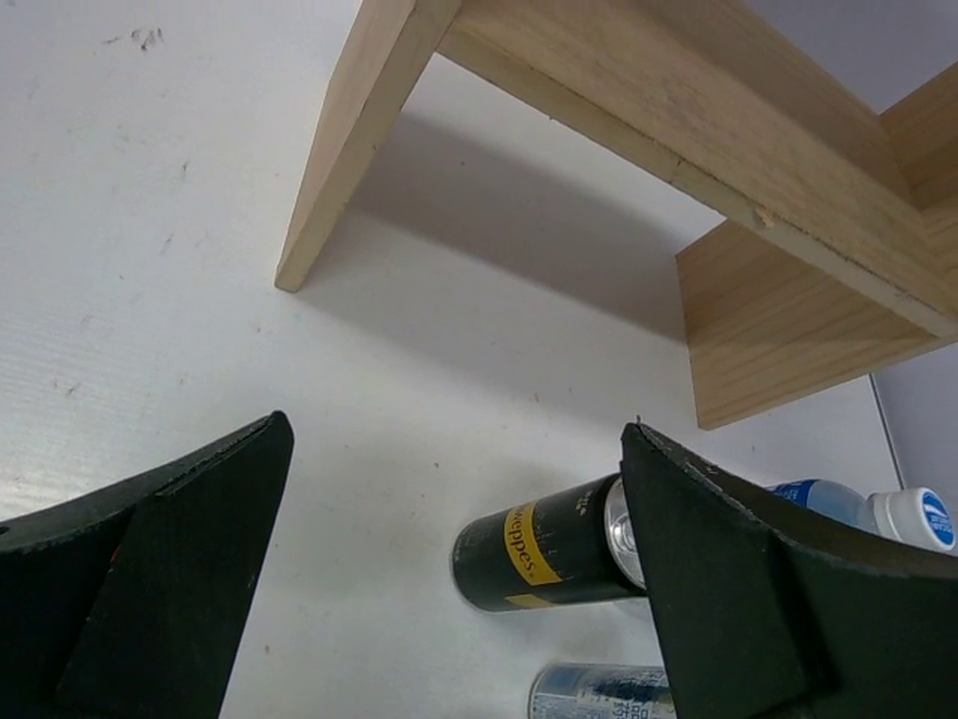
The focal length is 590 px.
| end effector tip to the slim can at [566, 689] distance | 10.1 inches. |
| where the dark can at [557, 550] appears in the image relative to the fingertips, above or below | Below. |
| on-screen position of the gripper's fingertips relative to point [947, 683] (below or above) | Above. |
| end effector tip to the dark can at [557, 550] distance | 5.9 inches. |
